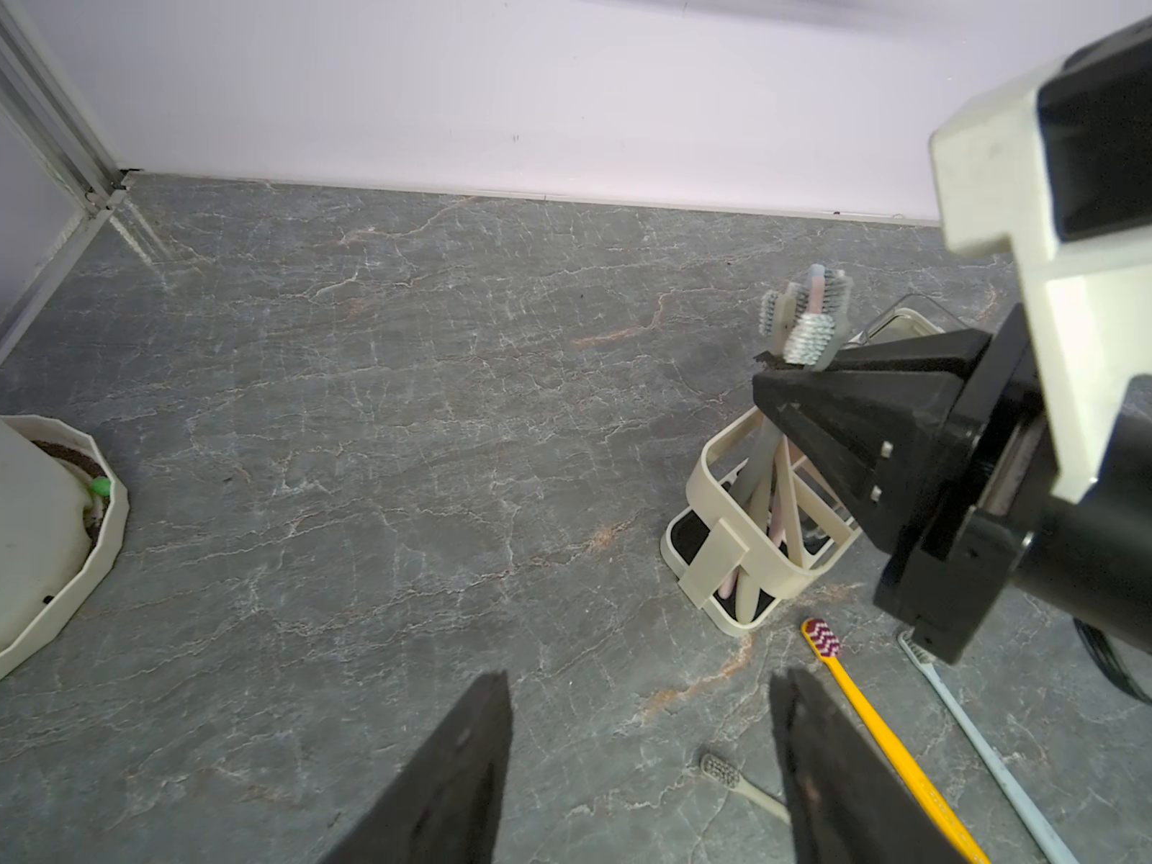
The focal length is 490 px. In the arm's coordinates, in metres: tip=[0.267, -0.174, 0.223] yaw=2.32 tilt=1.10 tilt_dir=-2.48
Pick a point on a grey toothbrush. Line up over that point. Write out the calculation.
Grey toothbrush: at (716, 769)
Where the gripper would land: (569, 764)
Offset right in the picture ≈ 0.081 m
Offset up in the picture ≈ -0.002 m
Picture right, in the arm's axes = (cos(yaw), sin(yaw)) = (cos(2.32), sin(2.32)) = (-0.681, 0.732)
Picture up, in the arm's axes = (-sin(yaw), cos(yaw)) = (-0.732, -0.681)
Move = offset right × picture right + offset up × picture up = 0.081 × (-0.681, 0.732) + (-0.002) × (-0.732, -0.681) = (-0.054, 0.061) m
Goal = tip + move = (0.267, -0.174) + (-0.054, 0.061) = (0.213, -0.113) m
Length of the move = √((-0.054)² + 0.061²) = 0.081 m
Lined up already (within 0.02 m)? 0.081 ≥ 0.02, so no
